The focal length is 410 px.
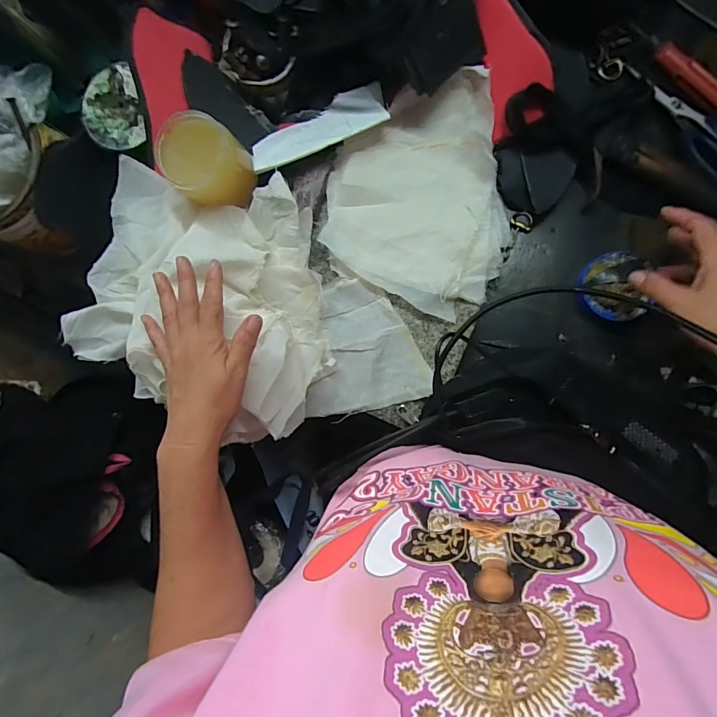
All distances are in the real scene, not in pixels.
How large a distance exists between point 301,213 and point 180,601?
37.2 centimetres

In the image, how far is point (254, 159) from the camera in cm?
43.5

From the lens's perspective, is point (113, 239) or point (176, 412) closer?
point (176, 412)

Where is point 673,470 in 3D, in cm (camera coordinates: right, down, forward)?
(28.7, 10.2, 37.1)

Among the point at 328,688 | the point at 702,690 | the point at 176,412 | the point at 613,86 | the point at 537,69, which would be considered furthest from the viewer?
the point at 613,86

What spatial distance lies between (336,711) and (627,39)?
2.141 feet

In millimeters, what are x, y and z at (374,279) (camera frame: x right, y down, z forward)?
(18, -86, 445)

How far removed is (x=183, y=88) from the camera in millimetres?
470

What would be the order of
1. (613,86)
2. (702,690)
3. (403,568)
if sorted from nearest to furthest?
(702,690) < (403,568) < (613,86)

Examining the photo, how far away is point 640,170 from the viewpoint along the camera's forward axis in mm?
426

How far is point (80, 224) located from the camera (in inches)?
18.99

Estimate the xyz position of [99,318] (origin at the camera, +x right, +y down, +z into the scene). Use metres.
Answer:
(-0.288, -0.045, 0.452)

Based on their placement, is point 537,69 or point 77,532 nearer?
point 537,69

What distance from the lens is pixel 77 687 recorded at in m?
0.538

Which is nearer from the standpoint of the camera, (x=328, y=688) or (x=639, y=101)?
(x=328, y=688)

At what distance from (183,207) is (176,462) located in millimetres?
265

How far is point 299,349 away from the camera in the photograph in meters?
0.433

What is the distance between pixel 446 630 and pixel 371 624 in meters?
0.037

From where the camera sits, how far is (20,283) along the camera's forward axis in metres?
1.302

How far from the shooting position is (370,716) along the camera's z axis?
0.167 m

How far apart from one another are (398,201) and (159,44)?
0.313 m

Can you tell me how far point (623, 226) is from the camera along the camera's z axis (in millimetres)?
445

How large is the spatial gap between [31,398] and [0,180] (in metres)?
0.454
